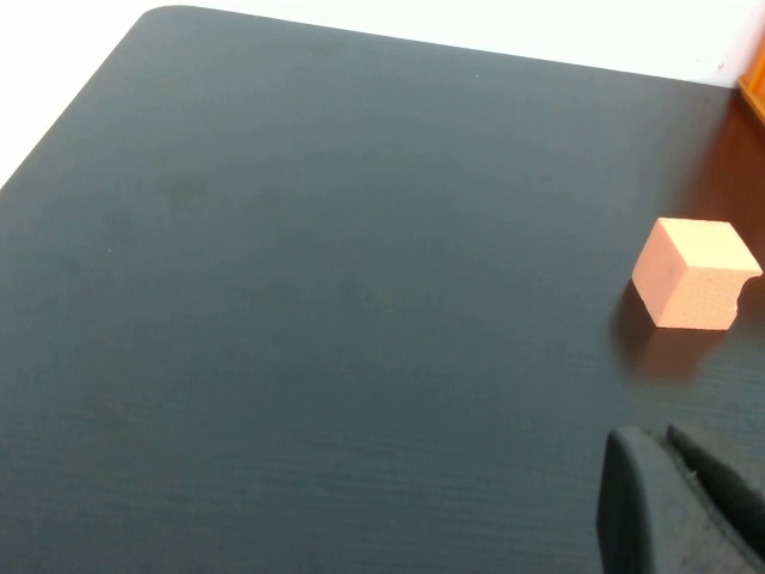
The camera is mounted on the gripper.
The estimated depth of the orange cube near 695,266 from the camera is 0.314 m.
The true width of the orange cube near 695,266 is 0.052 m.
